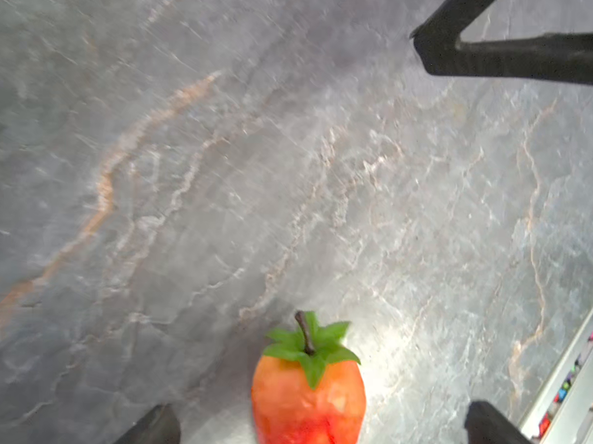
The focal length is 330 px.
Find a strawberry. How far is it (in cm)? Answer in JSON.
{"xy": [308, 420], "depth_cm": 13.9}
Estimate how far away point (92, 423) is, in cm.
15.6
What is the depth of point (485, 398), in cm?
22.6
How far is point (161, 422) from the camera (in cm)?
8.8
